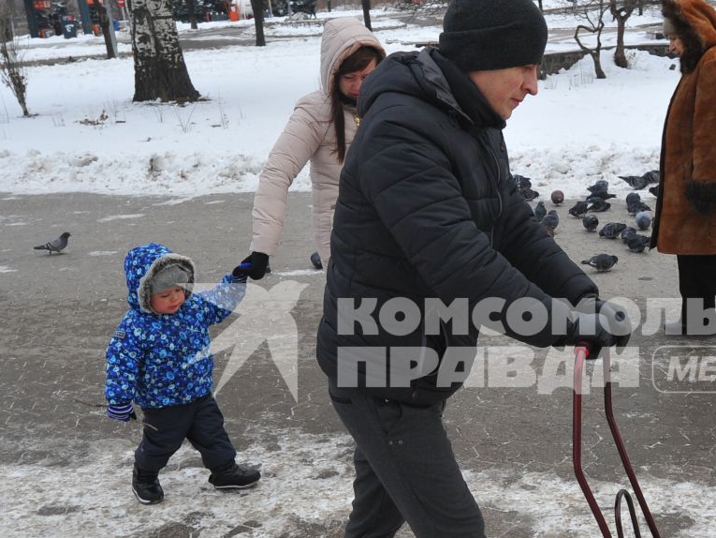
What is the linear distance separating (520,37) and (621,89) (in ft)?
54.6

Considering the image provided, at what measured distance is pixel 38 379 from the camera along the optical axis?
6.27 meters

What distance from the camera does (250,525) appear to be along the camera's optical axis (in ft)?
13.6

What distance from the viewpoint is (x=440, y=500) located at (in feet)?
8.36

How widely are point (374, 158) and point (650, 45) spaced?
24.4m

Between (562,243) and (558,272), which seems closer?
(558,272)

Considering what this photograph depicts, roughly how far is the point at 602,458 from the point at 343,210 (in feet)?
8.19

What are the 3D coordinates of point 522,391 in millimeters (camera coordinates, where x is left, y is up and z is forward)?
(-927, -686, 5432)

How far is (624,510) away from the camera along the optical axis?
13.4ft

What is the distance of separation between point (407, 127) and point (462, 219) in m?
0.25

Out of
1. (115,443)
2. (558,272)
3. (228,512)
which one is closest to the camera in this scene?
(558,272)

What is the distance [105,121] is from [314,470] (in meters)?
13.0

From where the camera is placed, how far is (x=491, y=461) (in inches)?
179

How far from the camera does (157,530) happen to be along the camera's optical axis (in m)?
4.22

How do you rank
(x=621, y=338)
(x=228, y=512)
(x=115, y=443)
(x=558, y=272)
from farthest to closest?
1. (x=115, y=443)
2. (x=228, y=512)
3. (x=558, y=272)
4. (x=621, y=338)

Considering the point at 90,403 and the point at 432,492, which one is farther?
the point at 90,403

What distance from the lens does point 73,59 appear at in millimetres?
34958

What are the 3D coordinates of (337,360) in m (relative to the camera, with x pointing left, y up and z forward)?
(0.05, -0.24, 2.60)

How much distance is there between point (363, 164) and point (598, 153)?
943cm

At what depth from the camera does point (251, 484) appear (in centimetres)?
450

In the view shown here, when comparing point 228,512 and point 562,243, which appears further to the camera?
point 562,243

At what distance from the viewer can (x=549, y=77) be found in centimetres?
2055

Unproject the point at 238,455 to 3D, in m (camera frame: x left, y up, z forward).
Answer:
(0.57, -0.91, 4.93)
